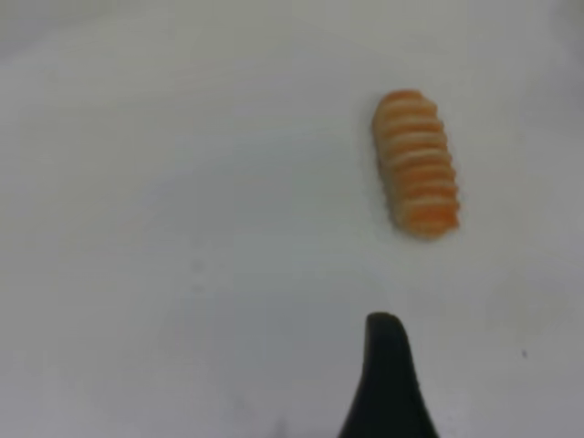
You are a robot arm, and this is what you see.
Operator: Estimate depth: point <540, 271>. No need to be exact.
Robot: 50 cm
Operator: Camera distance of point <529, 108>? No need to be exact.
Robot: 56 cm
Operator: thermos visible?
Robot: No
